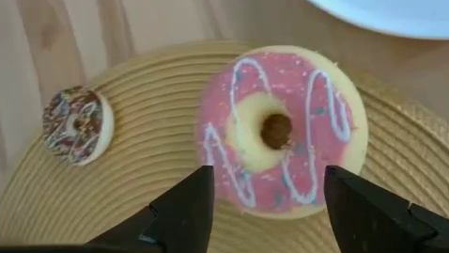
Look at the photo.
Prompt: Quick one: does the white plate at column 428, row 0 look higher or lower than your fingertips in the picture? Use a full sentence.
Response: The white plate at column 428, row 0 is higher in the picture.

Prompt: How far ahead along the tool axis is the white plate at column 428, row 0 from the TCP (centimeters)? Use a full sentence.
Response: The white plate at column 428, row 0 lies ahead of the gripper tips, along the gripper axis, by 6.2 cm.

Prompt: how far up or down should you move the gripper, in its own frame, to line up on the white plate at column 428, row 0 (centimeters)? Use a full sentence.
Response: In the gripper frame, the vertical correction needed to align with the white plate at column 428, row 0 is 6.3 cm up.

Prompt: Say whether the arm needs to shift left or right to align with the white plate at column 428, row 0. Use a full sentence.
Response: To line up with the white plate at column 428, row 0, the gripper must shift right.

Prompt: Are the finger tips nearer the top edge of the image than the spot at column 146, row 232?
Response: Yes.

